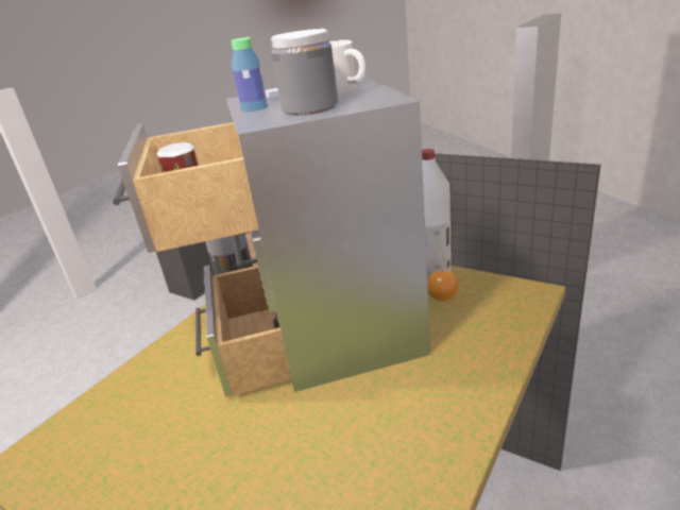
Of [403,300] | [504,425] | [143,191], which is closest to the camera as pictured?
[143,191]

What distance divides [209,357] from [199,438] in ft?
0.700

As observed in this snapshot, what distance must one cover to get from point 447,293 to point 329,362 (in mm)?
321

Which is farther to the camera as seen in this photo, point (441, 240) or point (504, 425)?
point (441, 240)

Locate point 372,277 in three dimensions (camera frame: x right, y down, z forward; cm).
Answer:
(5.5, 3.8, 84.6)

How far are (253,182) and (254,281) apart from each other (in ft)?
1.342

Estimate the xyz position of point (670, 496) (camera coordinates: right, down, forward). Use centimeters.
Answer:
(102.6, 74.9, 155.9)

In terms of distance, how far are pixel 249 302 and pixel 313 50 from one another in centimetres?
59.1

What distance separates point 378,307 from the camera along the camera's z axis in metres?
0.877

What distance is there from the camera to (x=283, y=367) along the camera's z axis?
2.975 feet

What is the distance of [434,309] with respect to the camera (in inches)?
42.64

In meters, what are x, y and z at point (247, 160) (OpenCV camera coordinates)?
(-0.131, -0.132, 0.707)

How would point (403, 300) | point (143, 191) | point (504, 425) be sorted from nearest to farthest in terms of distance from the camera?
point (143, 191) → point (504, 425) → point (403, 300)

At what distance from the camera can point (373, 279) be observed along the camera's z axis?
2.785 feet

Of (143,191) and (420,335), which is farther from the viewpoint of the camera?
(420,335)

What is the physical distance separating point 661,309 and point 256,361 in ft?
7.240

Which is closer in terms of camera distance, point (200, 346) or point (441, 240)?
point (200, 346)

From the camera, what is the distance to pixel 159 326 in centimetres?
273.1

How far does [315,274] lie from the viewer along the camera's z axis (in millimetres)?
815

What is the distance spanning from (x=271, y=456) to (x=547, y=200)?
924 mm

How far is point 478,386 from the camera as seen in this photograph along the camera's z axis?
0.871 m

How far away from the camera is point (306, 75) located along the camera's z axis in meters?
0.711

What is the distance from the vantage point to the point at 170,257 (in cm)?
284.2
